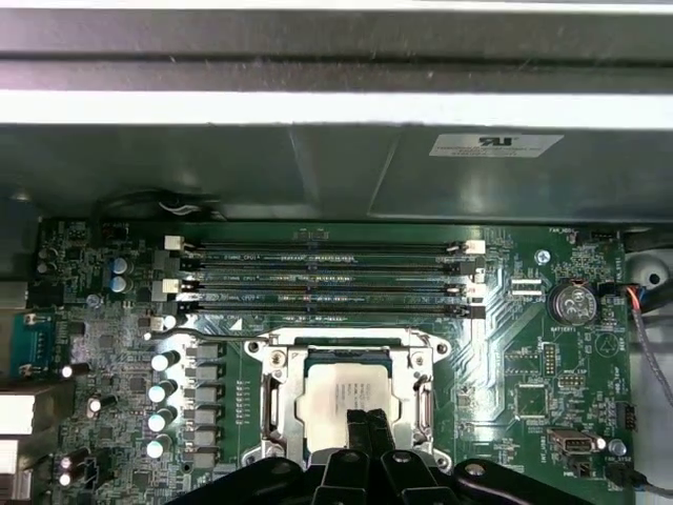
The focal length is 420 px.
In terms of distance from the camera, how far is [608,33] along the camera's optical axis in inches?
2.55

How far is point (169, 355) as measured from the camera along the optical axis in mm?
204

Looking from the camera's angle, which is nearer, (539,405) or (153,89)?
(153,89)

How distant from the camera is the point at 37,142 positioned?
115 mm

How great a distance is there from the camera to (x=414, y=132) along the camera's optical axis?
99mm

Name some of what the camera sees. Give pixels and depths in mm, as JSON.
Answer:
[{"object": "thin metal cpu cover", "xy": [421, 401], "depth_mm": 201}, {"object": "square silver-topped cpu", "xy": [340, 391], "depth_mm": 199}]

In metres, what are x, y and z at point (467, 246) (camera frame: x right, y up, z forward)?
(0.063, 0.005, 0.198)

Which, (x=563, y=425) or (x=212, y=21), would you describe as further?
(x=563, y=425)

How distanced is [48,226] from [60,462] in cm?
11.6

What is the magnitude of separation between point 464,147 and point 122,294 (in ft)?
0.593

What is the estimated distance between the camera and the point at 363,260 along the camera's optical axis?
0.692 ft

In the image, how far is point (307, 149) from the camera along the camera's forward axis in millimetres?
119

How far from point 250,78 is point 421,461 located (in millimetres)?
99

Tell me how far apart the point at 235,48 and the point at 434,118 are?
0.109ft

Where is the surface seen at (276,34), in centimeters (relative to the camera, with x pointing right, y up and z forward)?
(-0.9, 3.5, 6.5)

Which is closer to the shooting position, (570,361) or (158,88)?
(158,88)

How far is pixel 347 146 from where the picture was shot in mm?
113

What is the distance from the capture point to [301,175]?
0.145 meters
